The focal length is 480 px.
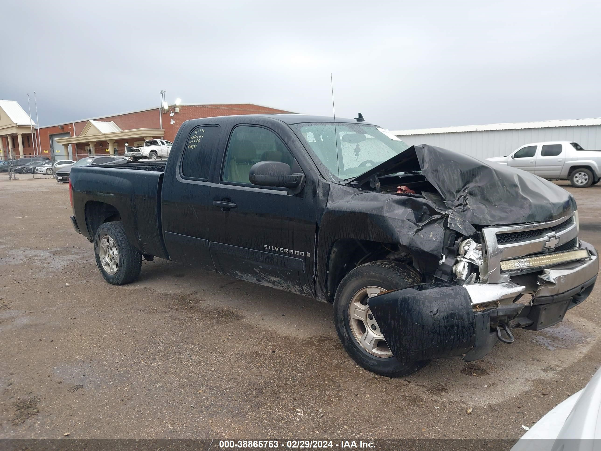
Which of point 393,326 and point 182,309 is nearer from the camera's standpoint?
point 393,326

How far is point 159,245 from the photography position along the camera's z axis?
5238 mm

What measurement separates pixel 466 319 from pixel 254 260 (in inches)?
78.6

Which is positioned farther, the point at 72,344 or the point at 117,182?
the point at 117,182

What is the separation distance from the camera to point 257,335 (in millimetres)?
4301

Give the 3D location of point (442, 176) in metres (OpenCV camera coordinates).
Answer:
(1.00, -0.35, 3.34)

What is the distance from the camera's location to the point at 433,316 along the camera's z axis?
9.40 ft

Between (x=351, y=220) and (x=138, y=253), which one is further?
(x=138, y=253)

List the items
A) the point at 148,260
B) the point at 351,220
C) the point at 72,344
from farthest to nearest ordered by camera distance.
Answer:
1. the point at 148,260
2. the point at 72,344
3. the point at 351,220

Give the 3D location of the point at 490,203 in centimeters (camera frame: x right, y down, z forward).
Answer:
(129, -15, 323)

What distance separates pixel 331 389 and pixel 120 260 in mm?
3478

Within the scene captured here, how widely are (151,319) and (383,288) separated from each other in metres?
2.58

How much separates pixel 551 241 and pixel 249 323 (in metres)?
2.71

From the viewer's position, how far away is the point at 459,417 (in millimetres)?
2975

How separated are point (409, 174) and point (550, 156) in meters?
16.2

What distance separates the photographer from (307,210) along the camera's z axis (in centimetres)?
379

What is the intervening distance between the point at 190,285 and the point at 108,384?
250 centimetres

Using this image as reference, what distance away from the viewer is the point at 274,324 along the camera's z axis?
455 cm

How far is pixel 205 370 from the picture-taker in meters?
3.65

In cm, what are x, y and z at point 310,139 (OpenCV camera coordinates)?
(9, -75, 412)

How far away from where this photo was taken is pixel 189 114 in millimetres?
42750

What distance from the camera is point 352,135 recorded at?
4.57 meters

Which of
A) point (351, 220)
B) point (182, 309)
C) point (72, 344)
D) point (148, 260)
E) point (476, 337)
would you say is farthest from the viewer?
point (148, 260)
